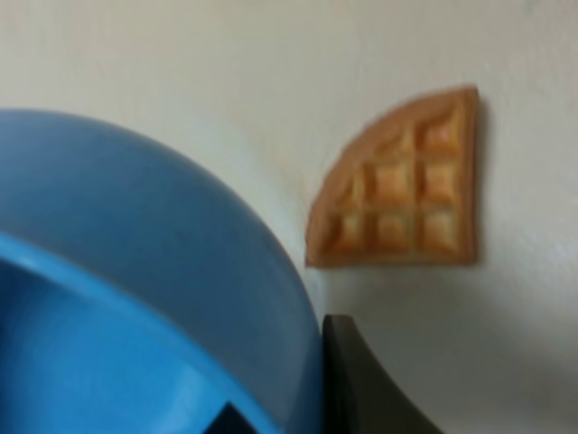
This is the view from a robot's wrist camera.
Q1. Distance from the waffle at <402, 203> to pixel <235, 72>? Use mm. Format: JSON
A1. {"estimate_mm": 108}

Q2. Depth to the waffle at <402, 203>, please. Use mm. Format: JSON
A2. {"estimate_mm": 256}

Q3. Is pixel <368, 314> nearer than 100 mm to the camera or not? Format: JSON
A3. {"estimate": false}

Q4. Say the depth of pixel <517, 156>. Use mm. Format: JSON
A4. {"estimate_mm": 274}

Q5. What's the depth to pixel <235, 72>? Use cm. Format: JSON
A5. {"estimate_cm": 28.1}

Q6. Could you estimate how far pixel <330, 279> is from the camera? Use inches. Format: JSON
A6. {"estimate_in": 11.6}

